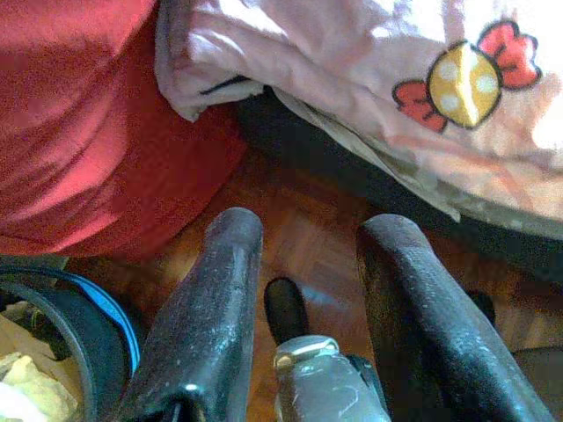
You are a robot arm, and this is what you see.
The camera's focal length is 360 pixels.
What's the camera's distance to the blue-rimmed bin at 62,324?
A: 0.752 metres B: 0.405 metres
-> B
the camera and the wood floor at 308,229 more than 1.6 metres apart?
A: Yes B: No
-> B
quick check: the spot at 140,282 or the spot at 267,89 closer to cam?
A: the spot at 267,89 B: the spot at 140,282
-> A
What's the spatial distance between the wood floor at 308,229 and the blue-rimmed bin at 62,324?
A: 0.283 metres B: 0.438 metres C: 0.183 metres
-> B
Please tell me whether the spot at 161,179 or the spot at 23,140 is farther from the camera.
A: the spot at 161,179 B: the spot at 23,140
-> A
